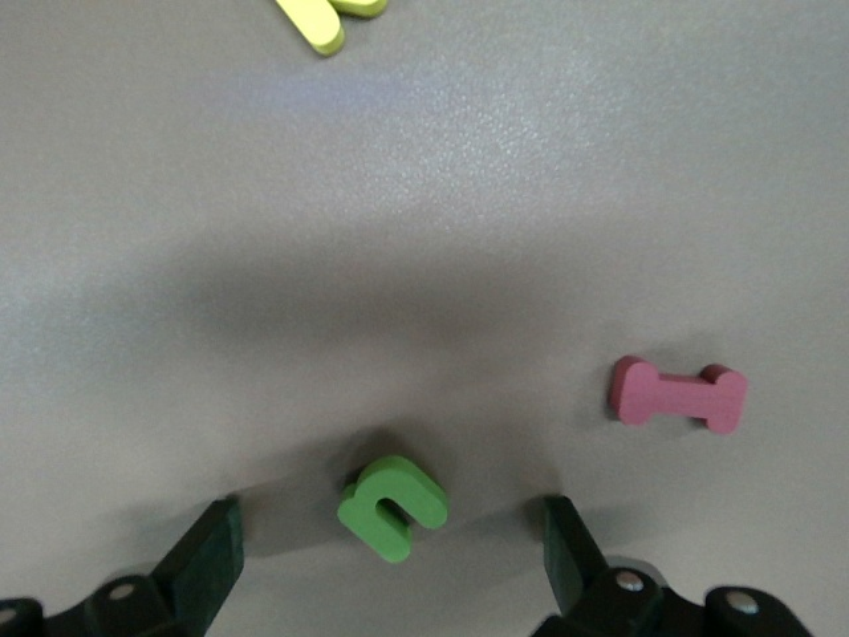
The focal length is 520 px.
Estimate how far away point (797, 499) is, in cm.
14.4
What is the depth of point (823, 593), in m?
0.150
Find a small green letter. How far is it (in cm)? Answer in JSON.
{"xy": [393, 478], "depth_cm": 13.4}
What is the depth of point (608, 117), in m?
0.125
